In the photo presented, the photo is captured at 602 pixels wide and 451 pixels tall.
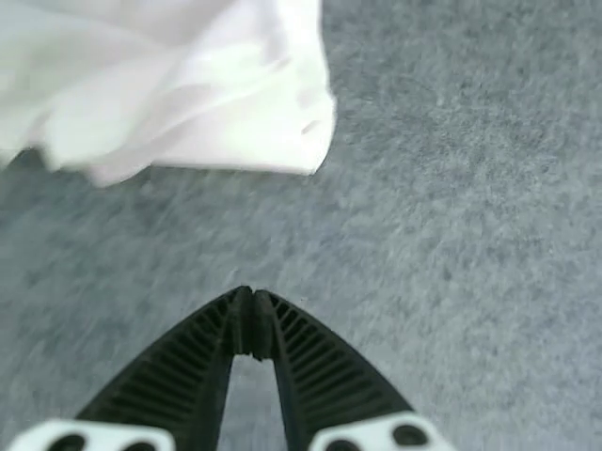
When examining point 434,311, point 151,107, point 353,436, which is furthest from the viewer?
point 434,311

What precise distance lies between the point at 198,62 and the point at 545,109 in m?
0.17

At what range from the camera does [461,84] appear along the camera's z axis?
0.675 feet

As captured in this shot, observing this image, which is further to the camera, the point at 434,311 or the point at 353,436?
the point at 434,311

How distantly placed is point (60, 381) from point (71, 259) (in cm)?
7.8

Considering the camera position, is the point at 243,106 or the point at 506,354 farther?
the point at 506,354

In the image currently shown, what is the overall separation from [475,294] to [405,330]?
0.04 m

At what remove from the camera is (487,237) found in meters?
0.22

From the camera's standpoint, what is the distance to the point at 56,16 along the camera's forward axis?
20.2 centimetres

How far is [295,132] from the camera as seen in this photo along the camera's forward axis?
0.21 meters

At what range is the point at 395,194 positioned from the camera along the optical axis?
0.719 ft

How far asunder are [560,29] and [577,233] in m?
0.10

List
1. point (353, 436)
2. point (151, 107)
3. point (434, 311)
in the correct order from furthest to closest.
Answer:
point (434, 311) > point (151, 107) > point (353, 436)

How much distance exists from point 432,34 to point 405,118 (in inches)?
1.57

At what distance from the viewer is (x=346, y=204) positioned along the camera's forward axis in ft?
0.73

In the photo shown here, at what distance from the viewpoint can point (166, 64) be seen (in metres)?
0.20

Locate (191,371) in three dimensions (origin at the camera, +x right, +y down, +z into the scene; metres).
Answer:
(-0.022, 0.033, 0.093)

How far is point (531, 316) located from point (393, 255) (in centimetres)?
8.1

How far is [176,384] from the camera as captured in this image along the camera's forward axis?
89mm

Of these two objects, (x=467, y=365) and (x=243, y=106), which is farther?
(x=467, y=365)

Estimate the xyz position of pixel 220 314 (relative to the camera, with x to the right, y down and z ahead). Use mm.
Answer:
(-20, 26, 118)

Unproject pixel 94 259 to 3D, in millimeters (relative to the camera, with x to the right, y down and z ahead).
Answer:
(-109, 21, 234)

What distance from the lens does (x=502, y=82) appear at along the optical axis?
0.671ft
